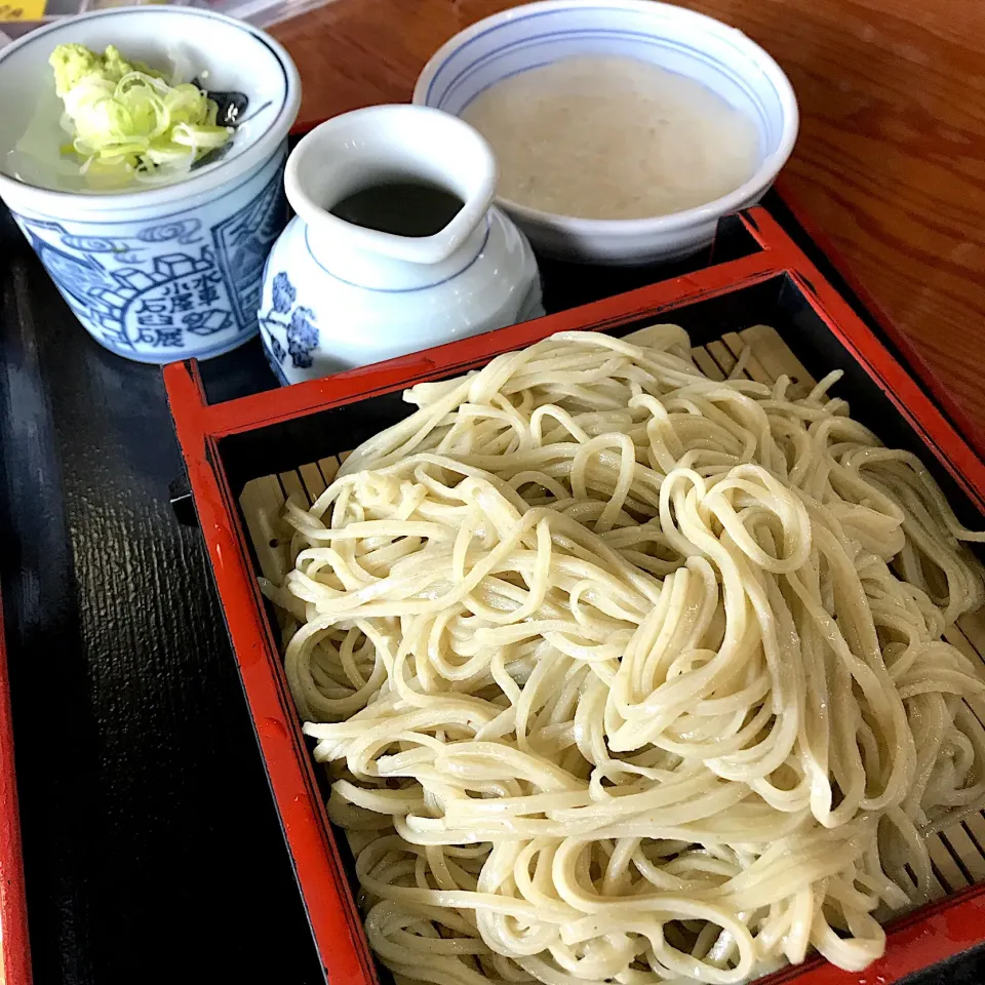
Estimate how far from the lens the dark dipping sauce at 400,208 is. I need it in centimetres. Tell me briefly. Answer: Somewhere near 40.4 cm.
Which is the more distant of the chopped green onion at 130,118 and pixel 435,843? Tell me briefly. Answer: The chopped green onion at 130,118, by depth.
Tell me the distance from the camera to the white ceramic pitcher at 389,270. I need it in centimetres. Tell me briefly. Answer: About 38.1 cm from the camera.
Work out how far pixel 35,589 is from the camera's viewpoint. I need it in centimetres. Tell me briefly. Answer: Approximately 39.9 cm.
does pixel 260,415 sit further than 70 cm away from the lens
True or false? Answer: false
